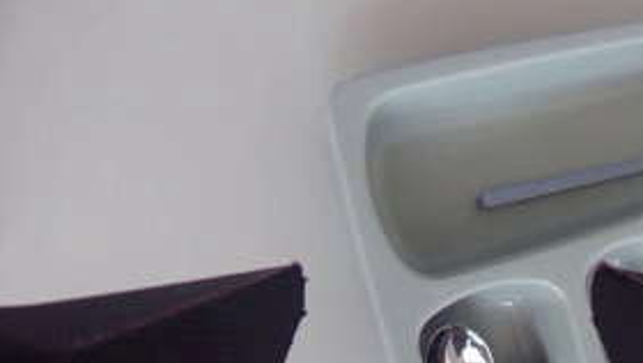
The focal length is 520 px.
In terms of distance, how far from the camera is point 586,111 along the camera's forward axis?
23.2 cm

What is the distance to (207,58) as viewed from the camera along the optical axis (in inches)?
9.43

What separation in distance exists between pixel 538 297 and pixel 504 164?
6.8 centimetres

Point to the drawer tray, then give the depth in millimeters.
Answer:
[614, 127], 230 millimeters

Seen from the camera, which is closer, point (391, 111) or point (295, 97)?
point (391, 111)

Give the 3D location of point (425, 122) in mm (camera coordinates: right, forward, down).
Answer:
(45, 223, -26)

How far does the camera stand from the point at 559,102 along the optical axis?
0.23 m

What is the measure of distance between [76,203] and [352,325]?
13.6 centimetres

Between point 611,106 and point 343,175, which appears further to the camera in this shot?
point 611,106

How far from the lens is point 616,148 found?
228mm

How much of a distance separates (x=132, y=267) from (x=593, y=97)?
233 millimetres

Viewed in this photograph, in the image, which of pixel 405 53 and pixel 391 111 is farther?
pixel 405 53

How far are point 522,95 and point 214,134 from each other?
14.1 cm

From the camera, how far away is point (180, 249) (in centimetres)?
22.1

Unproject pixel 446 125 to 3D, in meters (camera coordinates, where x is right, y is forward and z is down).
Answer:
(0.055, 0.227, -0.025)

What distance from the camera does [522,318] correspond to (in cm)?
20.1

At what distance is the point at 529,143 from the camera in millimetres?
228

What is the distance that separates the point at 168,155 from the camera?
23.0 cm
